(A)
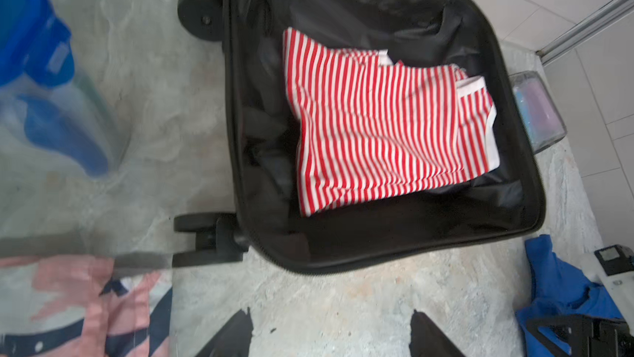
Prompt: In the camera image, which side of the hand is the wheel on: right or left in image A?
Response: left

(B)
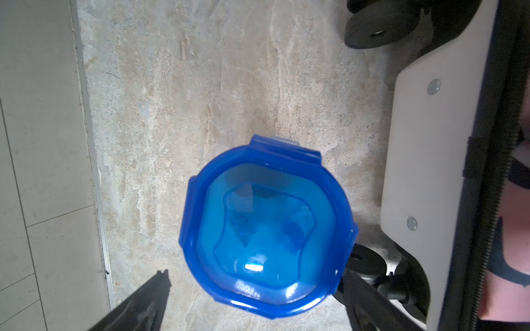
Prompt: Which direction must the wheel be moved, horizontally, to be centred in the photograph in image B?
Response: left

